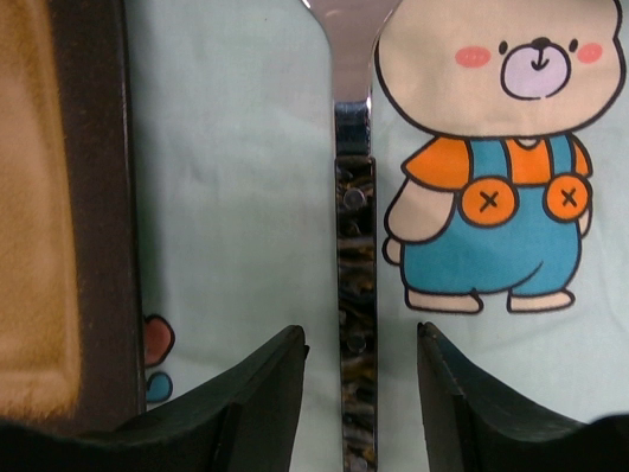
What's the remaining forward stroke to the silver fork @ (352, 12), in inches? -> 2.5
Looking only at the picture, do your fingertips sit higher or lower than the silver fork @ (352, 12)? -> lower
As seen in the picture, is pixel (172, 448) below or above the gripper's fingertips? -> below
